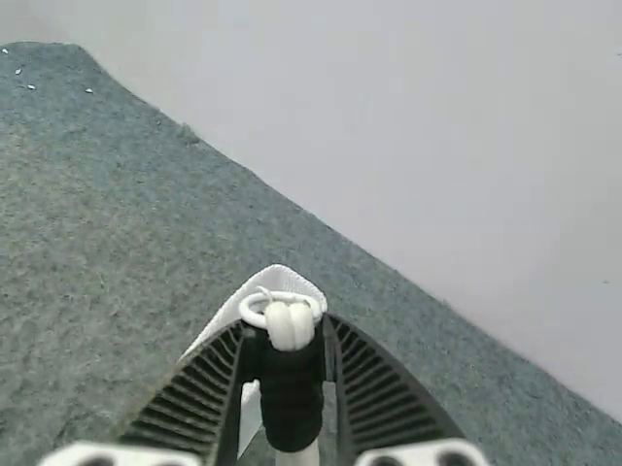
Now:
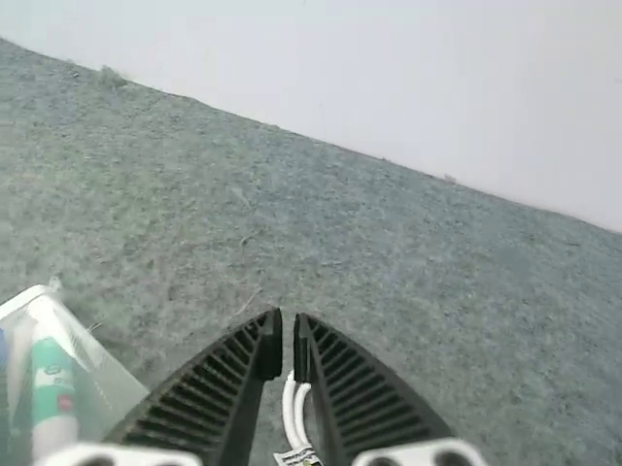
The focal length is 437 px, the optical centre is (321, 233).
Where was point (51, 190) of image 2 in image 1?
[121, 233]
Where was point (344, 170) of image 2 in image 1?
[361, 273]
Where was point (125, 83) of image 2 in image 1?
[198, 141]
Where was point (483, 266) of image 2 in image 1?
[454, 397]
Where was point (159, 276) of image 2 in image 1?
[192, 337]
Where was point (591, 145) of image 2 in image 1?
[568, 318]
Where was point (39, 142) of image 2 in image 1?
[118, 183]
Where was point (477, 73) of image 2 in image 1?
[490, 234]
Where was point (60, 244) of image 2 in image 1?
[120, 286]
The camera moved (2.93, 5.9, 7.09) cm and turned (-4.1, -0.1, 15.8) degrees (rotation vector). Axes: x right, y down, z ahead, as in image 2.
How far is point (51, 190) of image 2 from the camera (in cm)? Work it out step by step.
Match in image 1: (121, 233)
Lens distortion: small
With the camera's turn undone = (121, 233) rotated by (4.1, 0.1, -15.8) degrees = (126, 256)
Disparity in x = 126 − 51 = 75 px
Pixels from centre = 126 − 321 = -195 px
Depth = (focal length × move right − pixels from centre × move ahead) / disparity = (437 × 2.93 − (-195) × 7.09) / 75 = (1280.41 − (-1382.55)) / 75 = 2662.96 / 75 = 35.5 cm
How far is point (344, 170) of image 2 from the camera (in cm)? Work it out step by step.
Match in image 1: (361, 273)
Lens distortion: small
With the camera's turn undone = (361, 273) rotated by (4.1, 0.1, -15.8) degrees = (367, 230)
Disparity in y = 230 − 170 = 60 px
Pixels from centre = 230 − 233 = -3 px
Depth = (focal length × move down − pixels from centre × move ahead) / disparity = (437 × 5.9 − (-3) × 7.09) / 60 = (2578.3 − (-21.27)) / 60 = 2599.57 / 60 = 43.3 cm
